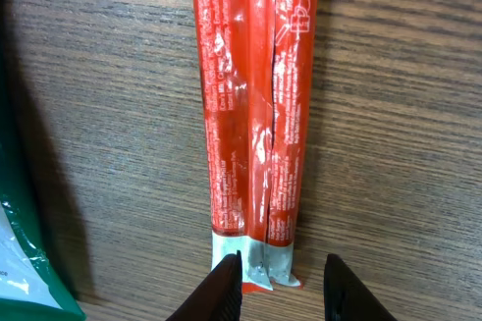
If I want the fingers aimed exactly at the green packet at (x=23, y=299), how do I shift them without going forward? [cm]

Left 11.8 cm, down 5.0 cm.

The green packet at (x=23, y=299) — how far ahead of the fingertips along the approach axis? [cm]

3.0 cm.

